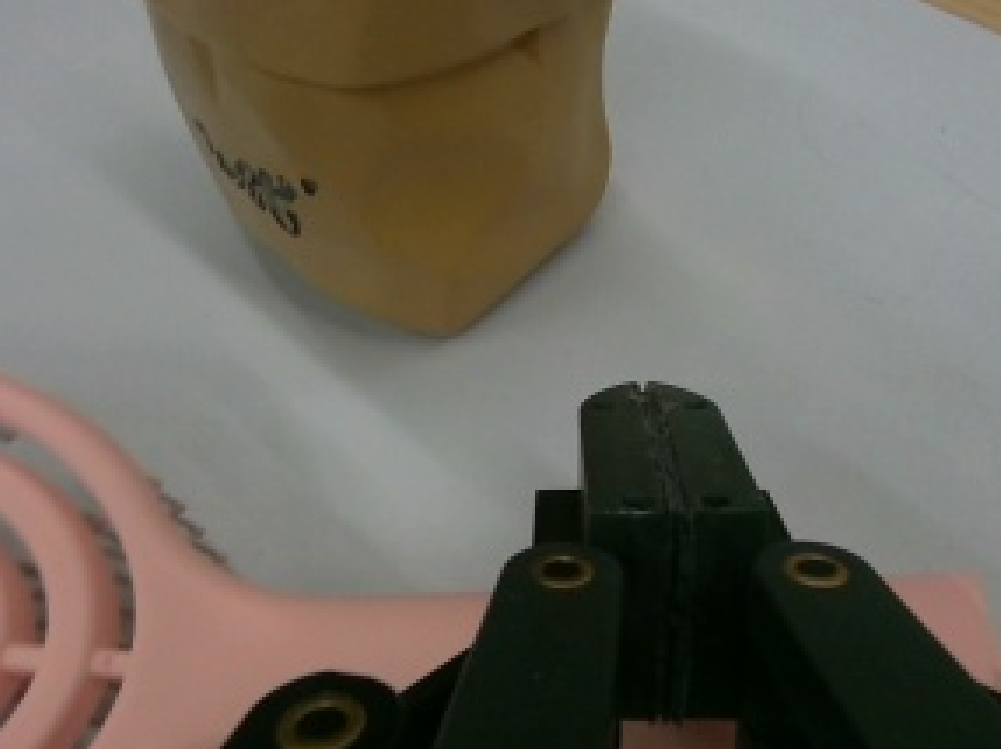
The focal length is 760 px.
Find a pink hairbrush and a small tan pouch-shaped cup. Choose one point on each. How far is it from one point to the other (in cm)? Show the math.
Pink hairbrush: pixel (64, 652), depth ≈ 9.1 cm
Small tan pouch-shaped cup: pixel (393, 99), depth ≈ 10.3 cm
Gap across the image ≈ 8.1 cm
Depth gap = 10.3 − 9.1 = 1.2 cm
Distance = √(gap across the image² + depth gap²) = √(8.1² + 1.2²) = 8.2 cm
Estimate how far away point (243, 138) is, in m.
0.116
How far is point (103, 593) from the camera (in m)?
0.098
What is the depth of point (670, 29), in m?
0.204
